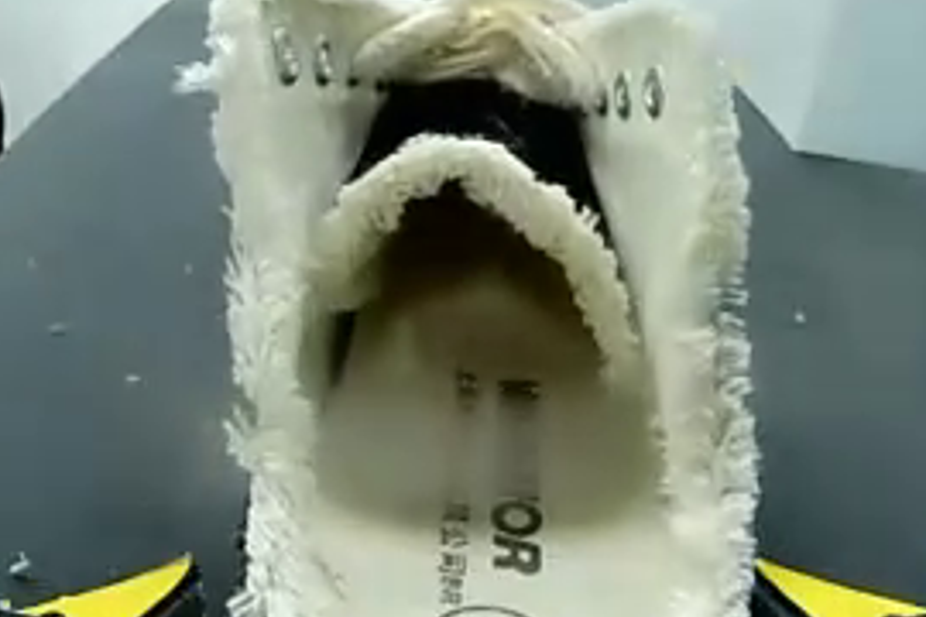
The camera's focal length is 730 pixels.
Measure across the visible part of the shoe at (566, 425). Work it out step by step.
Real size: about 7.1 cm
Endpoints: (237, 455), (749, 409)
Apparent size = sqrt((749 - 237)^2 + (455 - 409)^2) = 514 px
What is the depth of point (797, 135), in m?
0.33
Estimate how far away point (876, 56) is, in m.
0.30
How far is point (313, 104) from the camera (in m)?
0.13
